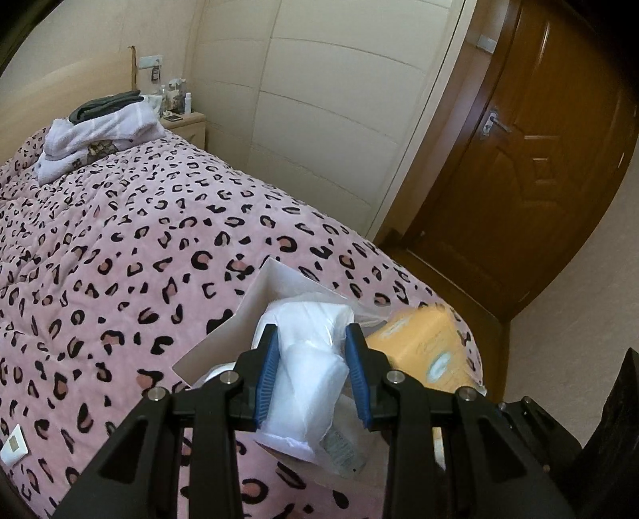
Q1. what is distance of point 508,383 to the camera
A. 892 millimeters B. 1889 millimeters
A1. A.

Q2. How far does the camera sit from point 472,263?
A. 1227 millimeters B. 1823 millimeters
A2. A.

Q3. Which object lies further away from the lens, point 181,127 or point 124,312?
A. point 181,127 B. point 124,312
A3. A.

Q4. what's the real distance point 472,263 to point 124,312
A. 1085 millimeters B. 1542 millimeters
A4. B.

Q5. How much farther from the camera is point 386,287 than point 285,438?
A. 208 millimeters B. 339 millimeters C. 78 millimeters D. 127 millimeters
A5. B.

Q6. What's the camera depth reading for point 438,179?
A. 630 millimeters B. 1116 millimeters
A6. B.

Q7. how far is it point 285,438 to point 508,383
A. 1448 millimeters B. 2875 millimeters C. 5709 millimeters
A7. A.

